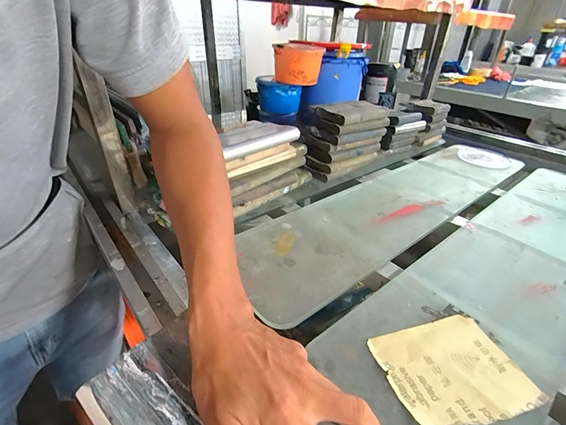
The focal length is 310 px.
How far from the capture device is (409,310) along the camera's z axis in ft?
1.313

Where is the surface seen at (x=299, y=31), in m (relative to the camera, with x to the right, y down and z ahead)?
(0.137, -1.512, 2.583)

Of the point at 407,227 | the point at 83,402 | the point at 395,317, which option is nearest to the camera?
the point at 83,402

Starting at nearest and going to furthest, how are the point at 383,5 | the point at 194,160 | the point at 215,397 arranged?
the point at 215,397 → the point at 194,160 → the point at 383,5

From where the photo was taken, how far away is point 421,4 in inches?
31.01

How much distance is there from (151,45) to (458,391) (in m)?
0.442

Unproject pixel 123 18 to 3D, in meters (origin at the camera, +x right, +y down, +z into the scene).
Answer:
(-0.129, -0.156, 0.249)

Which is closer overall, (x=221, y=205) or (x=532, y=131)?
(x=221, y=205)

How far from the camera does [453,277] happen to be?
1.497ft

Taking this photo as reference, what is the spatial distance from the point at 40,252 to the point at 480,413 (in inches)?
23.35

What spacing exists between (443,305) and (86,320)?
23.31 inches

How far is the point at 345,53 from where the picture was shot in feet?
2.553

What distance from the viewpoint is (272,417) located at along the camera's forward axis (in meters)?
0.214

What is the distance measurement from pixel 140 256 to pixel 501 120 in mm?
2606

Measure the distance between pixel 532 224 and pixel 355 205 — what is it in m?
0.324

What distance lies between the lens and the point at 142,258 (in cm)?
42.8

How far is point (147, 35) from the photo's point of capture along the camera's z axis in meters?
0.268

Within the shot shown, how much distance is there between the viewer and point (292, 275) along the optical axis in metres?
0.449

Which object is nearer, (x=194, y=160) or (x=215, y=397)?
(x=215, y=397)

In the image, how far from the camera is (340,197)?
25.87 inches

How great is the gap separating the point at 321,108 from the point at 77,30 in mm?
505

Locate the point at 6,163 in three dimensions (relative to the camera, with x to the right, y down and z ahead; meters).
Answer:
(-0.245, -0.043, 0.273)

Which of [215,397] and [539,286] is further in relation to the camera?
[539,286]
